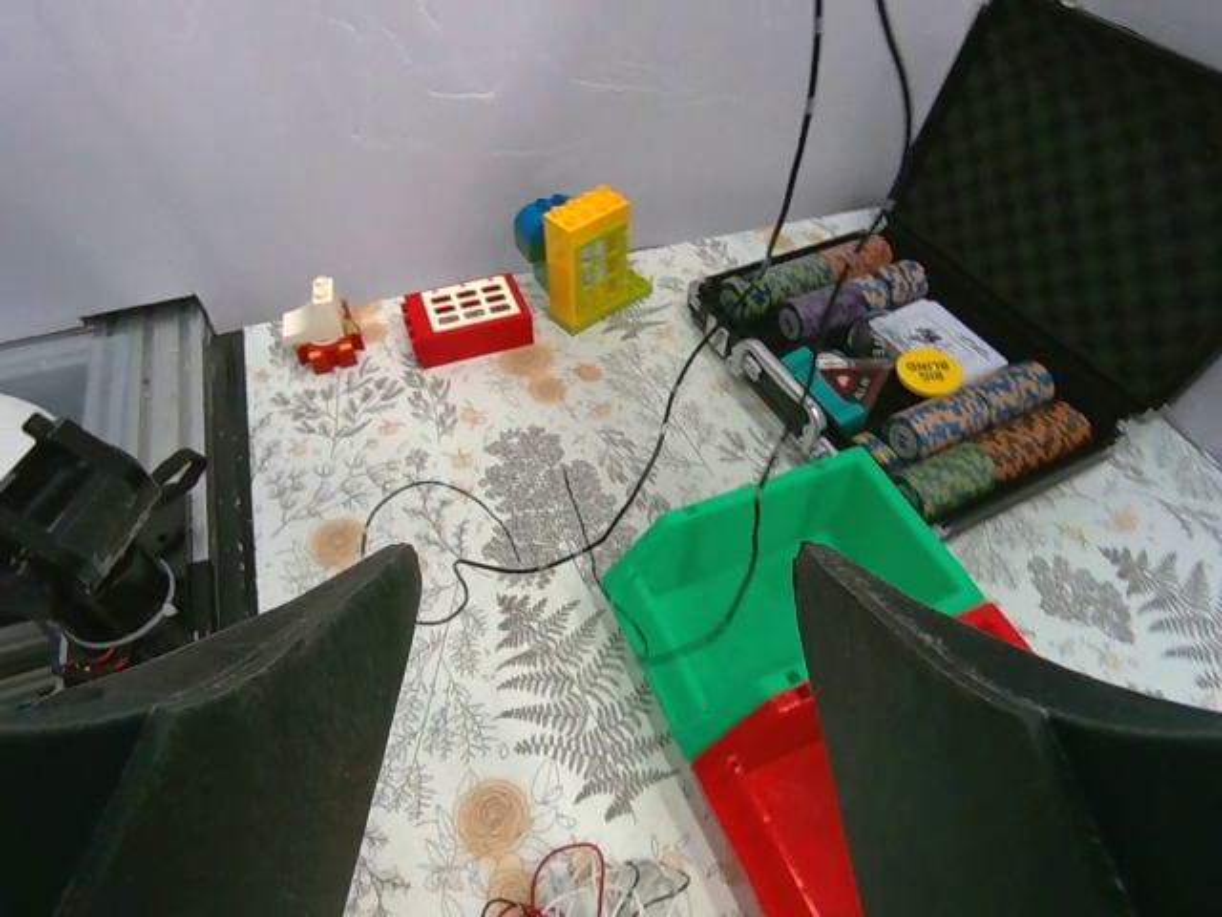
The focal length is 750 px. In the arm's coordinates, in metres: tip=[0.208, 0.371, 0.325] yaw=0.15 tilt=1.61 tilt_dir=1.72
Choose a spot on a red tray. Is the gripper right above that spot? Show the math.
Red tray: at (760, 801)
Going straight down, the gripper lands at: (595, 914)
Error right in the picture ≈ 0.082 m
Error up in the picture ≈ 0.041 m
Picture right, in the arm's axes = (cos(yaw), sin(yaw)) = (cos(0.15), sin(0.15)) = (0.989, 0.149)
Picture up, in the arm's axes = (-sin(yaw), cos(yaw)) = (-0.149, 0.989)
Move = error right * picture right + error up * picture up = 0.082 * (0.989, 0.149) + 0.041 * (-0.149, 0.989) = (0.075, 0.053) m
Target = tip + move = (0.208, 0.371) + (0.075, 0.053) = (0.283, 0.424) m
Length of the move = sqrt(0.075^2 + 0.053^2) = 0.092 m
Lined up (within 0.02 m)? 0.092 >= 0.02, so no
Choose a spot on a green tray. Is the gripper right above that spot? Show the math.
Green tray: at (673, 587)
Going straight down, the gripper lands at: (595, 914)
Error right in the picture ≈ 0.048 m
Error up in the picture ≈ 0.186 m
Picture right, in the arm's axes = (cos(yaw), sin(yaw)) = (cos(0.15), sin(0.15)) = (0.989, 0.149)
Picture up, in the arm's axes = (-sin(yaw), cos(yaw)) = (-0.149, 0.989)
Move = error right * picture right + error up * picture up = 0.048 * (0.989, 0.149) + 0.186 * (-0.149, 0.989) = (0.020, 0.191) m
Target = tip + move = (0.208, 0.371) + (0.020, 0.191) = (0.228, 0.562) m
Length of the move = sqrt(0.020^2 + 0.191^2) = 0.192 m
Lined up (within 0.02 m)? 0.192 >= 0.02, so no
